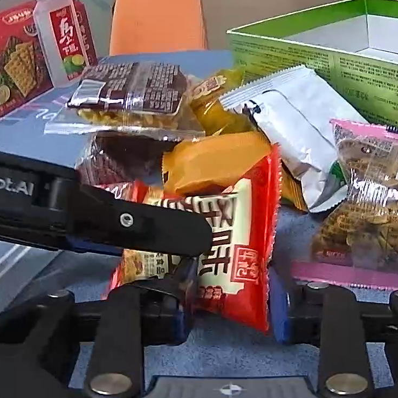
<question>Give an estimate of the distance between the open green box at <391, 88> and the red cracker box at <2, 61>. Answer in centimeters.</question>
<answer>approx. 49.4 centimeters</answer>
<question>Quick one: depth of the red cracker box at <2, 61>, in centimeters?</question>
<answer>approx. 48.9 centimeters</answer>
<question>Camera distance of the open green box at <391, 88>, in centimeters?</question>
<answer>approx. 21.1 centimeters</answer>
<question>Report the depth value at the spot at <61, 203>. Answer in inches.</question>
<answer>approx. 4.7 inches</answer>
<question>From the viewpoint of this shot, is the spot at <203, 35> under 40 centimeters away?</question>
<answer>no</answer>
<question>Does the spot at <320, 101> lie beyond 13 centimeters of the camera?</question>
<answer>yes</answer>
